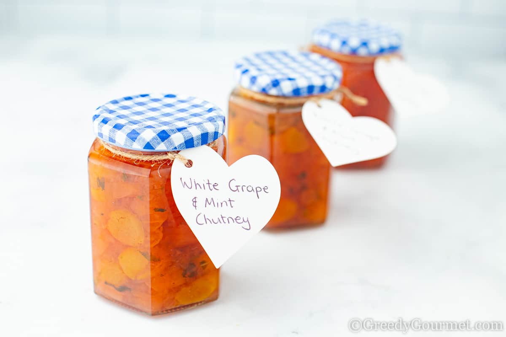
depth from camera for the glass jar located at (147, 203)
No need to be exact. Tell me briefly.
Depth: 46 cm.
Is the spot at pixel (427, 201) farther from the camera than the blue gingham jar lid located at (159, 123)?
yes
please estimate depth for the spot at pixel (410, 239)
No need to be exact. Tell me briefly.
57 cm, roughly.
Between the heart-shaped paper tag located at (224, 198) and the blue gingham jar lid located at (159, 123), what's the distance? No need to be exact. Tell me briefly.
Approximately 5 cm.
